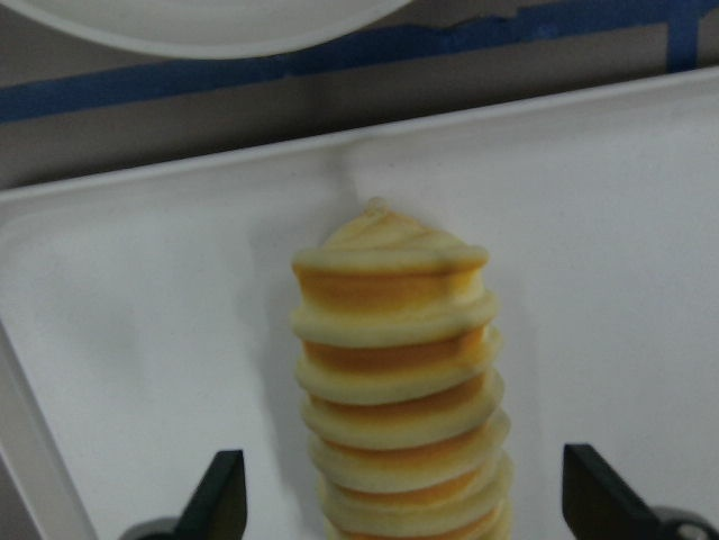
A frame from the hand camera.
Are my fingertips within 50 mm of the white tray near column 148, row 291? Return a boolean. False
